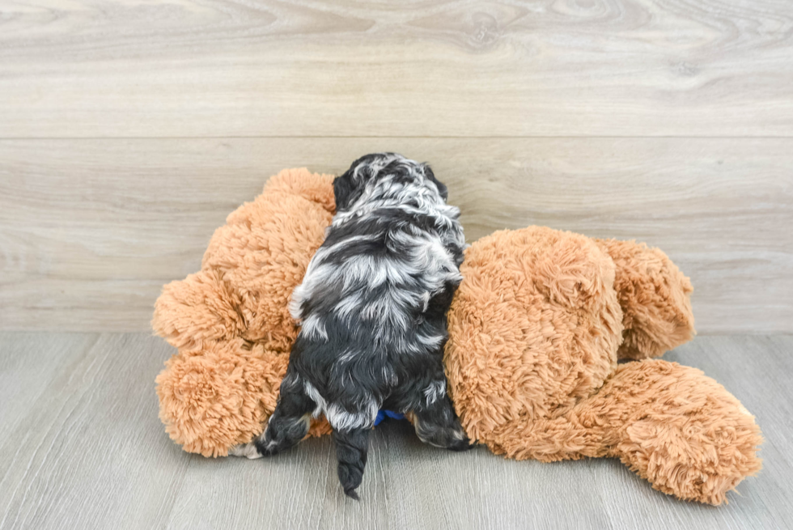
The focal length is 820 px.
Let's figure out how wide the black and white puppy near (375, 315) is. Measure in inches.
around 5.1 inches
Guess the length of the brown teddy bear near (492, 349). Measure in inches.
around 20.1 inches
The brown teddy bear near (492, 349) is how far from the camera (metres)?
around 0.682 metres
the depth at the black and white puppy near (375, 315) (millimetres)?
around 652 millimetres
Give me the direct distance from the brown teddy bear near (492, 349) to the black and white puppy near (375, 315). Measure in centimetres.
around 10.5 centimetres
